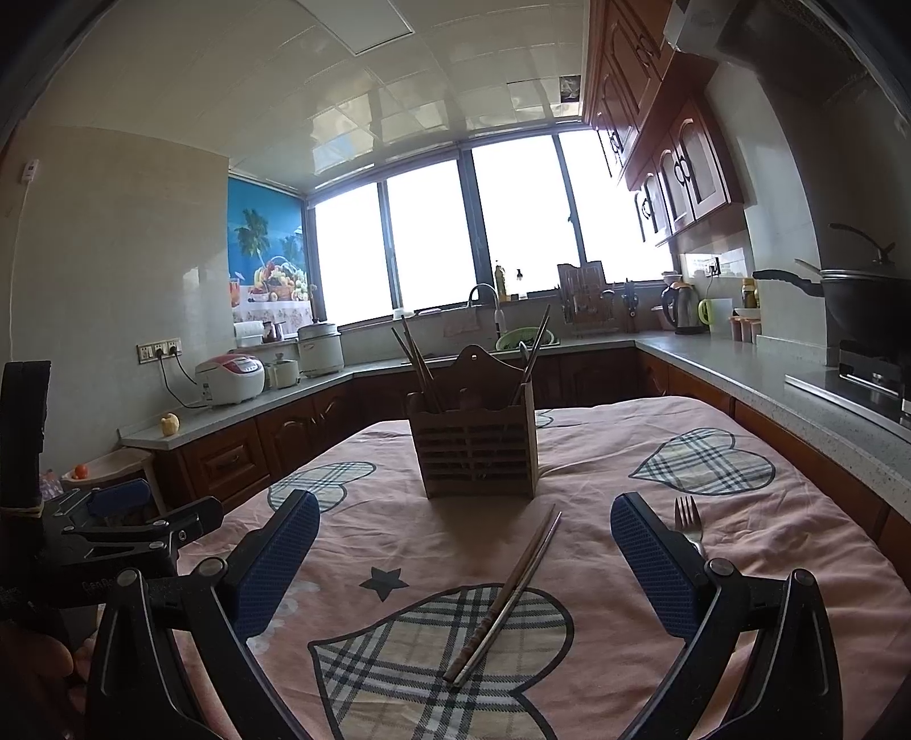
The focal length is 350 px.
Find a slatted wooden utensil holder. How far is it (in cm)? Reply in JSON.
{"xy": [479, 448], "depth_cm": 41.6}
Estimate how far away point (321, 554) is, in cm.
33.0
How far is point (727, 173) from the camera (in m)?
0.697
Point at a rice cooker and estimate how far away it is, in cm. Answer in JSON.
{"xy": [226, 378], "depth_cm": 122.5}
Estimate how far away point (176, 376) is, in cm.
124.1
